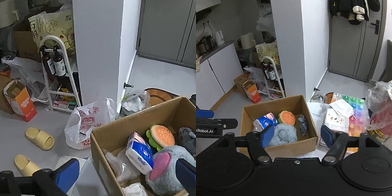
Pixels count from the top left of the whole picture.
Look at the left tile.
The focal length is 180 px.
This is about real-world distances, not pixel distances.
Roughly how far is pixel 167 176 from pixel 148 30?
172.7 centimetres

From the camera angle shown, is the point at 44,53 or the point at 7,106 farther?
the point at 7,106

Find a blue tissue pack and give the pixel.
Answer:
[140,153]

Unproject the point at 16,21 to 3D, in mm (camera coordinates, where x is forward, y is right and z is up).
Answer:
(1488, -794, 741)

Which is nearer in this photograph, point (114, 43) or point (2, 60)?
point (114, 43)

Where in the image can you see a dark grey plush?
(189, 140)

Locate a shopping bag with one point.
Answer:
(89,126)

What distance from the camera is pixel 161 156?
272 millimetres

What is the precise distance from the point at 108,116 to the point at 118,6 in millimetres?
598

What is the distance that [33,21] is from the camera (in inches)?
36.47

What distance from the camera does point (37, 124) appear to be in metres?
1.306

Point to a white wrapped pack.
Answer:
(136, 195)

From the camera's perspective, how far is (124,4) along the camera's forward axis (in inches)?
29.12

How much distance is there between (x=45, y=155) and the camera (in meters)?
1.118

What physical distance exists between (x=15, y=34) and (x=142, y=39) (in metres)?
1.258

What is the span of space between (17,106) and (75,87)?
1.476 feet

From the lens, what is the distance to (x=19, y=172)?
1041 mm

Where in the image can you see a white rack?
(57, 78)

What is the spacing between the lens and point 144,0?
149.5 centimetres

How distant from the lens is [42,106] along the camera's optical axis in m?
1.421

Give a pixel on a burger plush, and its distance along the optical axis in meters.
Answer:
[161,136], 0.324 meters

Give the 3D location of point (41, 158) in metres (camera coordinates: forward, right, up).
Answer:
(1.103, -0.384, -0.386)
